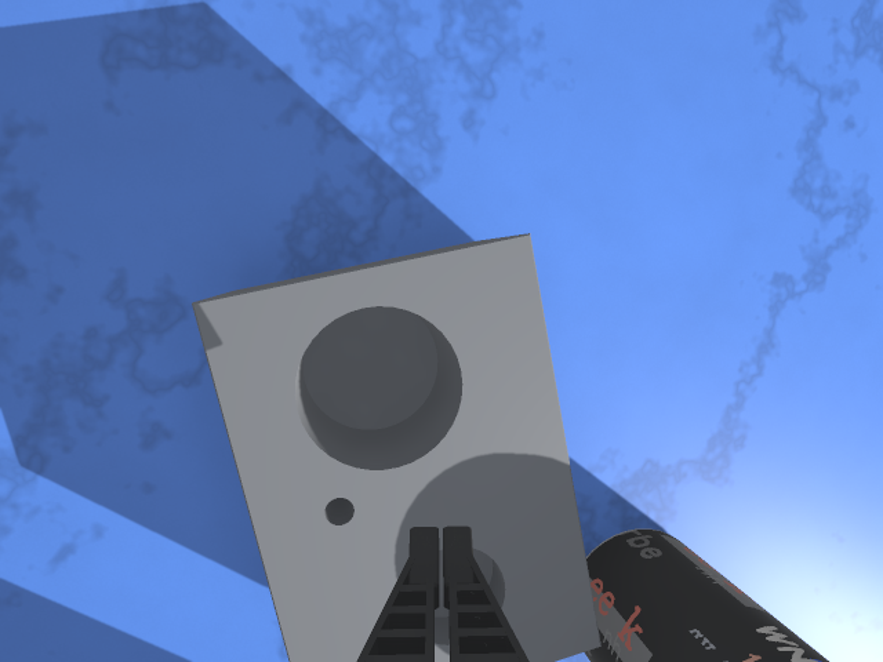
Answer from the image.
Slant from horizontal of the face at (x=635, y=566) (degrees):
90
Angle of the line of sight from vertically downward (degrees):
13
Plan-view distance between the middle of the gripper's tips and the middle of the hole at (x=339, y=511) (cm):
2.4
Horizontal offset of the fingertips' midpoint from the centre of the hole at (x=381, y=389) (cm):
2.9
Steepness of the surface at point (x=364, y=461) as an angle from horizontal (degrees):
90
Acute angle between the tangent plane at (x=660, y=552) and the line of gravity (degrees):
0
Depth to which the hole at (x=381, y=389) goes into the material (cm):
4.1
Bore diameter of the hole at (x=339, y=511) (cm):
0.8
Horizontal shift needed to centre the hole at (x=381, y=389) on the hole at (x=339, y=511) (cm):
3.8
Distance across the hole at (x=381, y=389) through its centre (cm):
4.8
